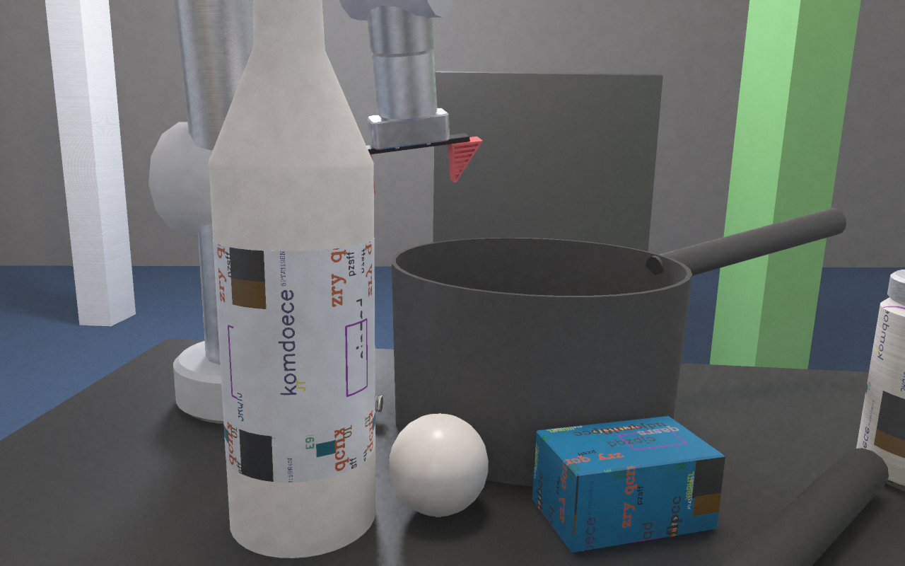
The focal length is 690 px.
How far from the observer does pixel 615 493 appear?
1.108 feet

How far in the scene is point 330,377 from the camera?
12.47 inches

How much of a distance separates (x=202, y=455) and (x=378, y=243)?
3.594 metres

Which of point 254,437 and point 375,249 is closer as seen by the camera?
point 254,437

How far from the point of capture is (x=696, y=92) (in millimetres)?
3961

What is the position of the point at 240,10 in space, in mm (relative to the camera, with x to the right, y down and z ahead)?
(-133, -171, 430)

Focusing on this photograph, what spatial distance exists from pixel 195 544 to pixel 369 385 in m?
0.117

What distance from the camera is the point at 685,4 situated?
12.614ft

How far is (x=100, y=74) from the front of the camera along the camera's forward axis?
2616 millimetres

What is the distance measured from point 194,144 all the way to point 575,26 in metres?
3.715

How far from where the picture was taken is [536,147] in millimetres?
2159

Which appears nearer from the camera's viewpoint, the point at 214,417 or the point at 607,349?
the point at 607,349

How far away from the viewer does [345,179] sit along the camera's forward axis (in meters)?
0.303

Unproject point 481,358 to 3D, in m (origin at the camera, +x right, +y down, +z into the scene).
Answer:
(0.017, 0.043, 0.391)

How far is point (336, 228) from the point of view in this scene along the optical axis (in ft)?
0.998

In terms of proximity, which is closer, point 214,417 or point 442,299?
point 442,299

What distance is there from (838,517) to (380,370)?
0.354 metres
